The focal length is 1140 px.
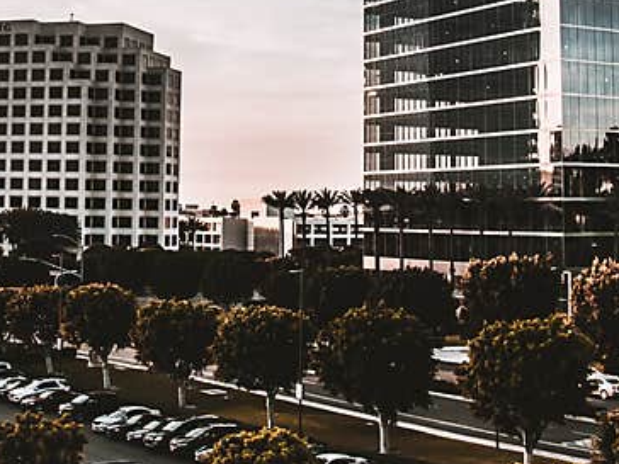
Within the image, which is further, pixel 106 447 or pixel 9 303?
pixel 9 303

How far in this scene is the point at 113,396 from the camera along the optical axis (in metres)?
60.1

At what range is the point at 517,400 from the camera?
42.2 meters

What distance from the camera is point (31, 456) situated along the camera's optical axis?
32710 mm

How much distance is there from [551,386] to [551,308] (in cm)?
3115

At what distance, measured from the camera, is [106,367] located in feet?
218

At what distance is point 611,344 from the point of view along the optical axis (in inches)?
2437

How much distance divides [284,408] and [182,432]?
34.9ft

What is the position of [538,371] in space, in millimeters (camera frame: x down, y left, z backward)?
(4869, -8074, -42061)

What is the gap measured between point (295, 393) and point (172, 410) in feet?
24.4

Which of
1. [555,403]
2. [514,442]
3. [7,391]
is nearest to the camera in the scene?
[555,403]

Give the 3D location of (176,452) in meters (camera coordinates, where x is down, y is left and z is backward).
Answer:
(8.84, 5.43, -47.14)

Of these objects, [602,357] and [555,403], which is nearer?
[555,403]

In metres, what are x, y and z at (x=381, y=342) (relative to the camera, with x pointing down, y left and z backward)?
(4.41, -2.88, -47.38)

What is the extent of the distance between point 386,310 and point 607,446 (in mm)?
17448

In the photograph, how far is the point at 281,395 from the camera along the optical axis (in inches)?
2494

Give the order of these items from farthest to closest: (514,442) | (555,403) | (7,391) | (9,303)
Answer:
1. (9,303)
2. (7,391)
3. (514,442)
4. (555,403)

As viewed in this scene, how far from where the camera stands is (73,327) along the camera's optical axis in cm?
6500

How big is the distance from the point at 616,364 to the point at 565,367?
23.3 meters

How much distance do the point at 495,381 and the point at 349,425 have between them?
13.2 meters

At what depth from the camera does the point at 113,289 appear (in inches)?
2622

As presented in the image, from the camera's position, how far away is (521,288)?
233 feet

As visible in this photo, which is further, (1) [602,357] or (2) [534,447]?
(1) [602,357]
